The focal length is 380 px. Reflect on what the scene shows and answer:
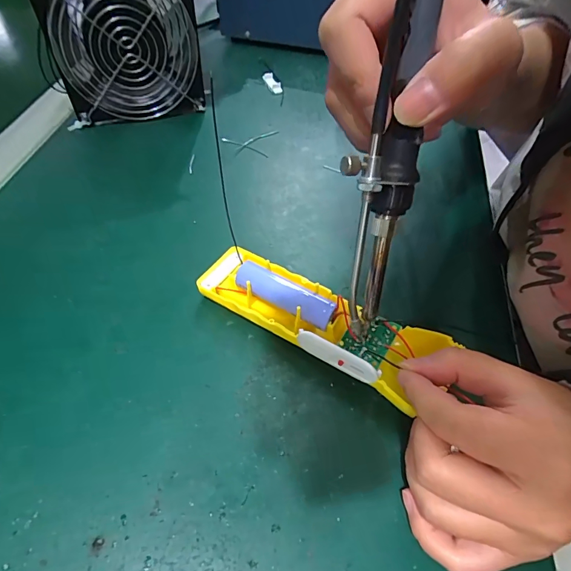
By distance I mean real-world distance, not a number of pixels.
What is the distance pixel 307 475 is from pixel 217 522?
0.164ft

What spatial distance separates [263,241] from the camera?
29.7cm

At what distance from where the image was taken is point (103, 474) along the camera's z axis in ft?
0.606

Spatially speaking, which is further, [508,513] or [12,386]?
[12,386]

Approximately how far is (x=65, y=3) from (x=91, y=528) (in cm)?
35.4

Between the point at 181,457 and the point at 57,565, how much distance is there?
6.8 centimetres

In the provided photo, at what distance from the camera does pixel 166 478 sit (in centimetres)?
18.6

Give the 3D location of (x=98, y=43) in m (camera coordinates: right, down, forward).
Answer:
(-0.153, -0.194, 0.328)

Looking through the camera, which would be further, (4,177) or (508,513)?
(4,177)

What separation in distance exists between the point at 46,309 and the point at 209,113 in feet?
0.847

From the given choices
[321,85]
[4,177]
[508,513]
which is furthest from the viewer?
[321,85]

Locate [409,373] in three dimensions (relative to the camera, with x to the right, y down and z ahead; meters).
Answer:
(0.062, 0.045, 0.187)

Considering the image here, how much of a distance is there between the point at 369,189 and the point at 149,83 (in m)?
0.290

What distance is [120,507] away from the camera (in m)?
0.176

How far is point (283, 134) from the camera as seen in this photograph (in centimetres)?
38.6

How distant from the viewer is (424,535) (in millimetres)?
168

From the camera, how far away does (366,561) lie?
6.65 inches

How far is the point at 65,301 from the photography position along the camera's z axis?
0.819 feet

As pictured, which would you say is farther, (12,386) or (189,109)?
(189,109)

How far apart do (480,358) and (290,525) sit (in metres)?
0.126

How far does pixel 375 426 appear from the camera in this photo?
0.211 metres

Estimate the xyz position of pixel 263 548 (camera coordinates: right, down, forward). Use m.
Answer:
(-0.011, 0.126, 0.170)

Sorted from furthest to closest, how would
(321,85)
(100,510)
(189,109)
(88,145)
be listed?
1. (321,85)
2. (189,109)
3. (88,145)
4. (100,510)
